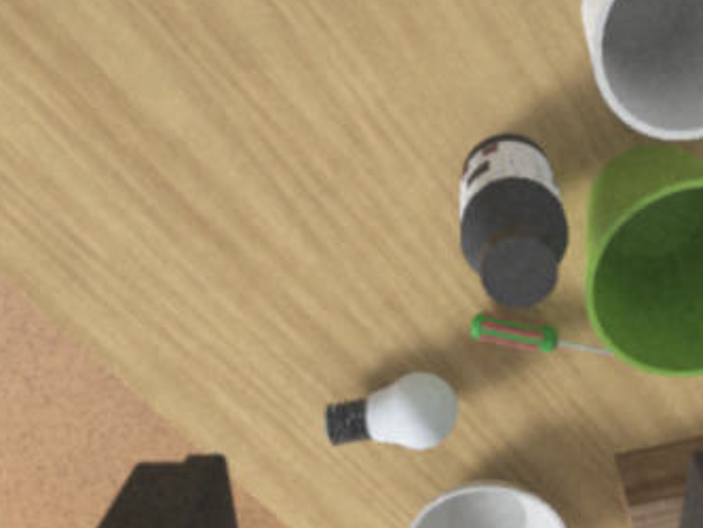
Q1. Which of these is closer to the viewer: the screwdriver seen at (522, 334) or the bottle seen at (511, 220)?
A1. The bottle.

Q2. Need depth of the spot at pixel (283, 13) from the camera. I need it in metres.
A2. 0.371 m.

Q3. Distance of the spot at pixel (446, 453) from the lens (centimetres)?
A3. 46.4 cm.

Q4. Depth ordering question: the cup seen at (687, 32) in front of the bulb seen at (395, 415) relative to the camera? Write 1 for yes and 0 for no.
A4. 1

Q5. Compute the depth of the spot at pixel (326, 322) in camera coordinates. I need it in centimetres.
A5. 43.6 cm.

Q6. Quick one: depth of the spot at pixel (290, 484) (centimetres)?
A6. 49.0 cm.

